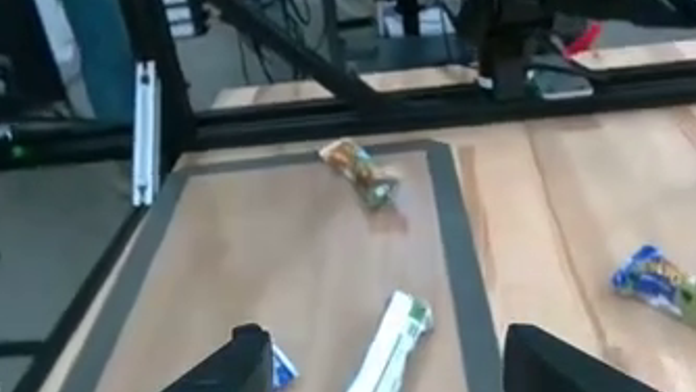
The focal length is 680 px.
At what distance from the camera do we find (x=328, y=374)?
1.416 feet

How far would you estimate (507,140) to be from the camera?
0.69 m

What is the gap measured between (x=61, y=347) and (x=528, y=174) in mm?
421

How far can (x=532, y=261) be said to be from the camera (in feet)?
1.67

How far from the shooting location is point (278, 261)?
554mm

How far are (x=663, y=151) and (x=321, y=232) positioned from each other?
32.3 cm

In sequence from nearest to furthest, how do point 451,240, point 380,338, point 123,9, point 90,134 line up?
point 380,338, point 451,240, point 123,9, point 90,134

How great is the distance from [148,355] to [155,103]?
0.33 metres

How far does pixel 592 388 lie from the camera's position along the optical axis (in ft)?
0.26

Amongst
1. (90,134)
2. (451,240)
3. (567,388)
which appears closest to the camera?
(567,388)

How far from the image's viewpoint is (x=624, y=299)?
0.46 metres

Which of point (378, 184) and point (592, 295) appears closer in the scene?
point (592, 295)

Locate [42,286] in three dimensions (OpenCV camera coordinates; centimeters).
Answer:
(-97.1, 28.9, 212.0)

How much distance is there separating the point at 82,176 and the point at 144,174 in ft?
7.65

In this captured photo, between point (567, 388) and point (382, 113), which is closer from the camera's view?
point (567, 388)

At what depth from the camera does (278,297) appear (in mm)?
511

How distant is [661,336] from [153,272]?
1.282 feet

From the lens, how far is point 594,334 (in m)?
0.43

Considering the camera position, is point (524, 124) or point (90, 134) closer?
point (524, 124)

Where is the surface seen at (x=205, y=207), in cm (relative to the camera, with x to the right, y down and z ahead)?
(-13.7, 1.2, 65.2)

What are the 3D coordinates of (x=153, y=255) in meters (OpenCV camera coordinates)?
(-0.171, 0.053, 0.591)

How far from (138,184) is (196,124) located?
13.0cm

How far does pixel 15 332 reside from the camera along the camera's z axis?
191.7 centimetres
